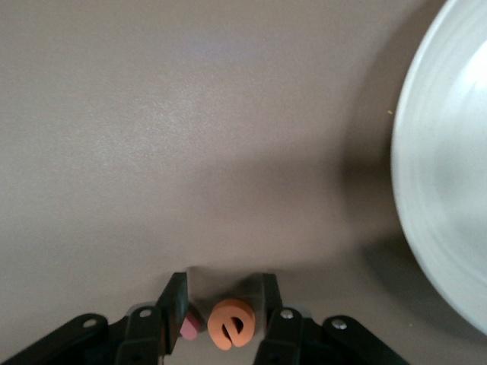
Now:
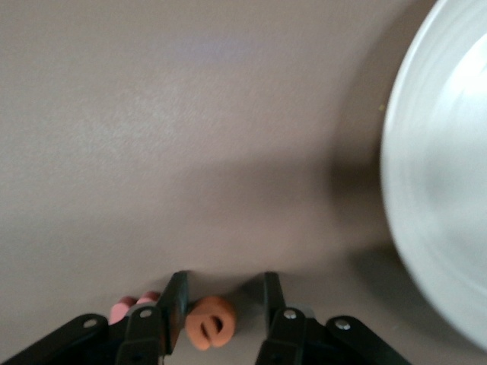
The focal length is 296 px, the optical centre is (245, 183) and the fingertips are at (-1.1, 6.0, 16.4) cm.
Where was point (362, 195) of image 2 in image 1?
[374, 190]
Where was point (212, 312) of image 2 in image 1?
[232, 313]
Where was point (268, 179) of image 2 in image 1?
[279, 176]
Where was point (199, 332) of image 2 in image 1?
[221, 333]
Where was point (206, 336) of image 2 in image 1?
[228, 336]
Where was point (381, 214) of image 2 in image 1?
[392, 209]
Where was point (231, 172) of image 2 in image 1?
[241, 170]
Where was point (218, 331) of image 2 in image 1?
[239, 331]
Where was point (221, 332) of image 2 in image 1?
[242, 332]
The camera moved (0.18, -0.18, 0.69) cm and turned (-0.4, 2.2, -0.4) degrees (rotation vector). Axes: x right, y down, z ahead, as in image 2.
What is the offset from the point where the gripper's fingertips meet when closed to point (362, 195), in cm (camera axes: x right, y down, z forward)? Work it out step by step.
In image 1: (374, 190)
Lens distortion: small
Corrected for the turn = (374, 190) rotated by (0.4, -2.2, 0.4) degrees = (361, 189)
Parallax in y = 189 - 195 = -6 px, too small to triangulate
Depth by eye: about 14.6 cm
Right of the camera = (x - centre x) * depth / focal length = (362 - 245) * 14.6 / 296 = 5.8 cm
Down from the camera = (y - centre y) * depth / focal length = (195 - 183) * 14.6 / 296 = 0.6 cm
Offset = (right, down, depth) - fingertips = (5.8, 0.6, 14.6) - (-1.1, 6.0, 16.4) = (6.9, -5.4, -1.8) cm
Between the fingers? no
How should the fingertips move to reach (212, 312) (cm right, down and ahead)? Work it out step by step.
In image 1: (232, 313)
Lens distortion: small
Corrected for the turn = (232, 313) rotated by (0.4, -2.2, 0.4) degrees = (220, 311)
Parallax in x = 220 - 212 = 8 px, too small to triangulate
Depth by eye: about 14.9 cm
Right of the camera = (x - centre x) * depth / focal length = (212 - 245) * 14.9 / 296 = -1.7 cm
Down from the camera = (y - centre y) * depth / focal length = (312 - 183) * 14.9 / 296 = 6.5 cm
Offset = (right, down, depth) - fingertips = (-1.7, 6.5, 14.9) - (-1.1, 6.0, 16.4) = (-0.6, 0.5, -1.5) cm
Between the fingers? yes
